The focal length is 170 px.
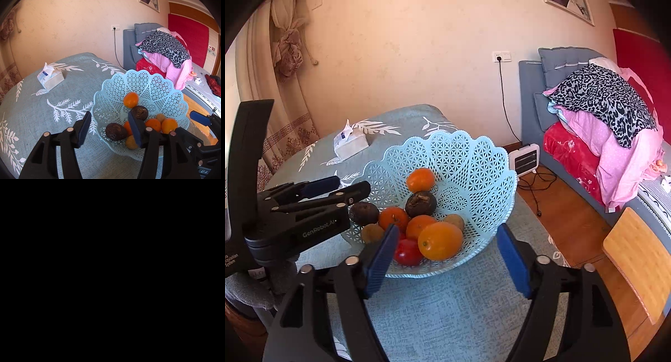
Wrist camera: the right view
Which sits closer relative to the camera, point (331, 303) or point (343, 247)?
point (331, 303)

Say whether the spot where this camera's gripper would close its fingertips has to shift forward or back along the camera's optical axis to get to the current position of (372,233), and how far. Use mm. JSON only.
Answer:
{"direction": "forward", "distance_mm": 39}

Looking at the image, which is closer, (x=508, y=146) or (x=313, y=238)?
(x=313, y=238)

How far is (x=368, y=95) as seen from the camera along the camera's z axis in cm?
99.8

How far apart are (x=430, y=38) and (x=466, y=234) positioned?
126.8 cm

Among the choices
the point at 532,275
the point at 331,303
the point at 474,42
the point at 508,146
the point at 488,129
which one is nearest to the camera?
the point at 532,275

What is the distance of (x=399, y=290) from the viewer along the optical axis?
14.7 centimetres

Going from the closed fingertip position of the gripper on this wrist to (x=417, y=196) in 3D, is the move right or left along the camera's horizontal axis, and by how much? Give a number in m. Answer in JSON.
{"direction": "left", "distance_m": 0.036}

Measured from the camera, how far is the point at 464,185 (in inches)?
9.47

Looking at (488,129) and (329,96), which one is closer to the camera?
(329,96)

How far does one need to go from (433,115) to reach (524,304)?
1.710 feet

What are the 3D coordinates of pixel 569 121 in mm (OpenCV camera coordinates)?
(871, -437, 925)

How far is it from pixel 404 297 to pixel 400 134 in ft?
1.322

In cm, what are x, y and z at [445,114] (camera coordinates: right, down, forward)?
(-0.2, -52.2, 124.2)

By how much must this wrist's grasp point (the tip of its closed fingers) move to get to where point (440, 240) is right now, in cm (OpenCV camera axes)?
(-0.5, 1.0, 0.7)

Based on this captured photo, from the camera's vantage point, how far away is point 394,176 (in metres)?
0.265

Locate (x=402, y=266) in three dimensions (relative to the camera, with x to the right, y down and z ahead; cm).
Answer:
(-4.2, 8.0, 14.7)

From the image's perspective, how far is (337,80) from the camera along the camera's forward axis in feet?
2.797

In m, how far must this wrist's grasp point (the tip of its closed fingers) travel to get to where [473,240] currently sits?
0.045

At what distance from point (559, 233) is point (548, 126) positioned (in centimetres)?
83.2

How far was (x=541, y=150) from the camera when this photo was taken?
1.282m

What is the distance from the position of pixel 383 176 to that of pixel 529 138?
58.73 inches

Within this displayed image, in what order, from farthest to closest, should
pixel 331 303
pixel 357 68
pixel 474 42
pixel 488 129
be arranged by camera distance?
1. pixel 488 129
2. pixel 474 42
3. pixel 357 68
4. pixel 331 303

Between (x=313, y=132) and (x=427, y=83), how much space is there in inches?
35.63

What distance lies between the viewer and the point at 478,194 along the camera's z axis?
21.7 centimetres

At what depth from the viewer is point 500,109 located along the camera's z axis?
1.330 meters

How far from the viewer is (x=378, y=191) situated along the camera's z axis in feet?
0.803
